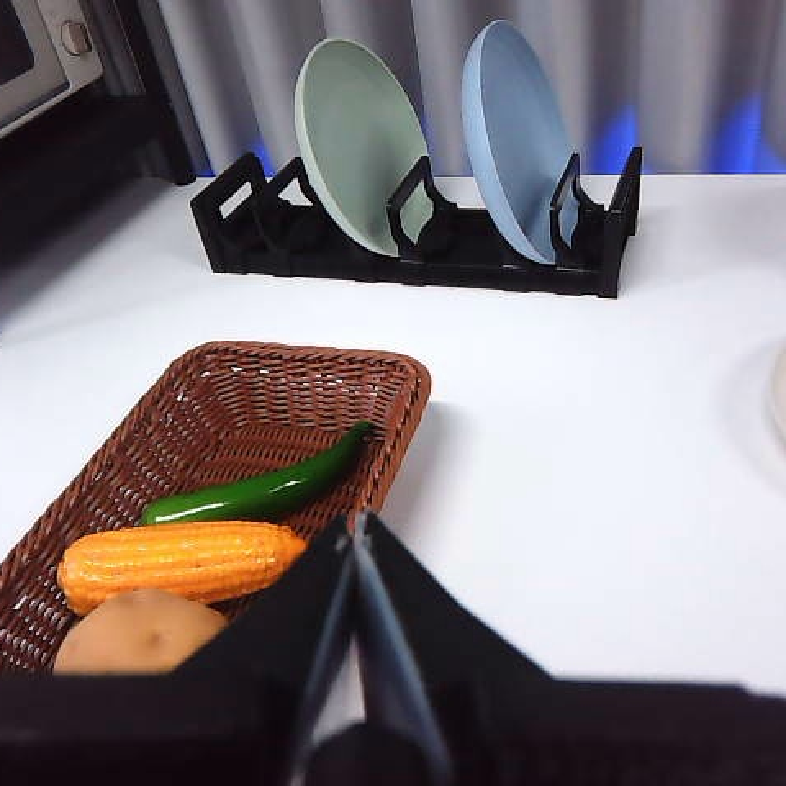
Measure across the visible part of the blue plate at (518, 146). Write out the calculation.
Actual span ≈ 18.8 cm
Edge pixels: (482, 32), (553, 260)
Span in the image = √((553 - 482)² + (260 - 32)²) = 239 px
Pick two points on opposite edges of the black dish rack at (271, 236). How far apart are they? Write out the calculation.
Actual span ≈ 11.7 cm
Edge pixels: (416, 162), (418, 283)
Span in the image = √((418 - 416)² + (283 - 162)²) = 121 px
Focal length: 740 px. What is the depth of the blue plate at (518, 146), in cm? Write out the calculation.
Depth = focal length · actual span / span in the image = 740 · 18.8 / 239 = 58.2 cm
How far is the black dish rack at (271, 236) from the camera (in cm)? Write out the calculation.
Depth = focal length · actual span / span in the image = 740 · 11.7 / 121 = 71.6 cm
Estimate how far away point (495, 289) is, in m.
0.66
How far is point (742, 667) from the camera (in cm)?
36.2
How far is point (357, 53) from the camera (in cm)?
67.9
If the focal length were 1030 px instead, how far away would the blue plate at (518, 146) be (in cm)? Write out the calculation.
Depth = focal length · actual span / span in the image = 1030 · 18.8 / 239 = 81.0 cm
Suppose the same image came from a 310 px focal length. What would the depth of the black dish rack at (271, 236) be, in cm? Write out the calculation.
Depth = focal length · actual span / span in the image = 310 · 11.7 / 121 = 30.0 cm
